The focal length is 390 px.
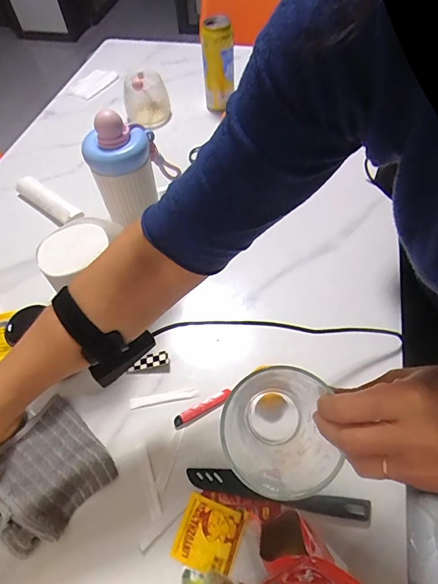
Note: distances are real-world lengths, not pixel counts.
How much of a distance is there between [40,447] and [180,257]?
320 mm

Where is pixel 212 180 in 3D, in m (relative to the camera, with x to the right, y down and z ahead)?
(-0.004, -0.073, 0.252)

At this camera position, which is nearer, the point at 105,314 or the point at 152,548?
the point at 105,314

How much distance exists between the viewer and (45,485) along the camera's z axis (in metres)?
0.43

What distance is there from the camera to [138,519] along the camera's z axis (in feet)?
1.38

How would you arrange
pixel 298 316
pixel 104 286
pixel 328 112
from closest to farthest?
pixel 328 112 → pixel 104 286 → pixel 298 316

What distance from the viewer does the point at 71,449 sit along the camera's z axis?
0.46 m

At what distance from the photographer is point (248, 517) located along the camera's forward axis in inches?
16.19

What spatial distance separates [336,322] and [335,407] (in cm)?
38.0

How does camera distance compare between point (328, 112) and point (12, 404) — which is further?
point (12, 404)

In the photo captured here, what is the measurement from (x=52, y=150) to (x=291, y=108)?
800mm

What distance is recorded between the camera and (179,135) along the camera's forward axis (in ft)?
2.83

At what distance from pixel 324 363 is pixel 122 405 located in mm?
268

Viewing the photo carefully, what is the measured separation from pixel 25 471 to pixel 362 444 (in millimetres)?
393

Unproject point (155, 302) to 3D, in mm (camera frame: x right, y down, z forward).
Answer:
(-56, 9, 341)

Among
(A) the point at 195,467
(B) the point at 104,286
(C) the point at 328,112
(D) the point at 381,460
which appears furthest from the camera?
(A) the point at 195,467

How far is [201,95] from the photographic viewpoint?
0.91 m

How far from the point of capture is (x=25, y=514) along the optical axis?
16.00 inches

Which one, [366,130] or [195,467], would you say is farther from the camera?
[195,467]

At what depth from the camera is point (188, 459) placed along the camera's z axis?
1.483 feet

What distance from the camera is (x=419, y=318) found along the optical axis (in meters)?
0.77

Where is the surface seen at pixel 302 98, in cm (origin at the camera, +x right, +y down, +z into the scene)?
(4.4, -10.2, 20.2)

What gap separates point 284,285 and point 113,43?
940 mm
